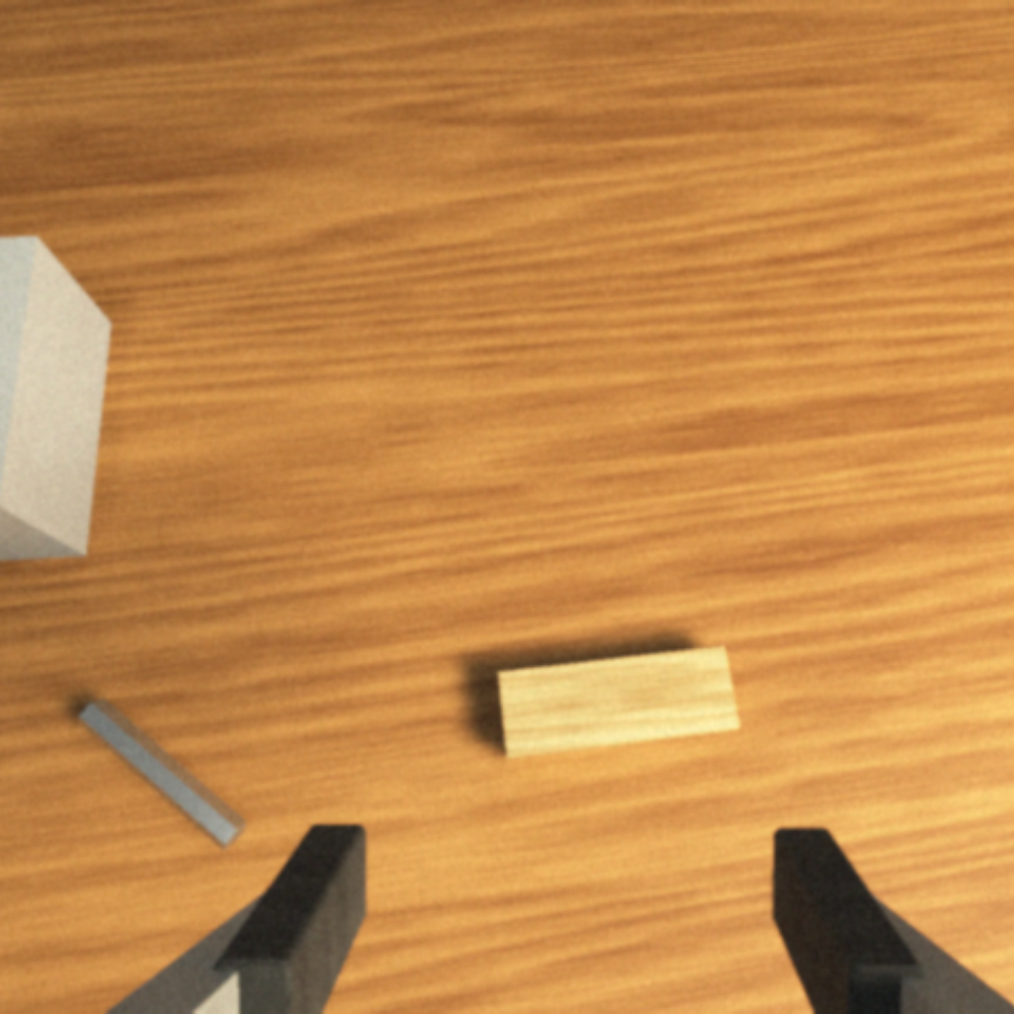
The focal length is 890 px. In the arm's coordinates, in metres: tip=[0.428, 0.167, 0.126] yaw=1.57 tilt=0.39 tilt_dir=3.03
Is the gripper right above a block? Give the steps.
Block: pixel (615, 702)
Going straight down, the gripper lands at: (549, 842)
Gap right in the image ≈ 0.017 m
Gap up in the image ≈ 0.037 m
Image right, in the arm's axes = (cos(yaw), sin(yaw)) = (cos(1.57), sin(1.57)) = (0.001, 1.000)
Image up, in the arm's axes = (-sin(yaw), cos(yaw)) = (-1.000, 0.001)
Move = gap right × image right + gap up × image up = 0.017 × (0.001, 1.000) + 0.037 × (-1.000, 0.001) = (-0.037, 0.017) m
Goal = tip + move = (0.428, 0.167) + (-0.037, 0.017) = (0.391, 0.184) m
Length of the move = √((-0.037)² + 0.017²) = 0.041 m
Lined up (within 0.02 m)? 0.041 ≥ 0.02, so no
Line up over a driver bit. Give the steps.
Driver bit: pixel (163, 772)
Going straight down, the gripper lands at: (549, 842)
Gap right in the image ≈ -0.104 m
Gap up in the image ≈ 0.018 m
Image right, in the arm's axes = (cos(yaw), sin(yaw)) = (cos(1.57), sin(1.57)) = (0.001, 1.000)
Image up, in the arm's axes = (-sin(yaw), cos(yaw)) = (-1.000, 0.001)
Move = gap right × image right + gap up × image up = -0.104 × (0.001, 1.000) + 0.018 × (-1.000, 0.001) = (-0.018, -0.104) m
Goal = tip + move = (0.428, 0.167) + (-0.018, -0.104) = (0.410, 0.063) m
Length of the move = √((-0.018)² + (-0.104)²) = 0.106 m
Already lined up (within 0.02 m)? 0.106 ≥ 0.02, so no
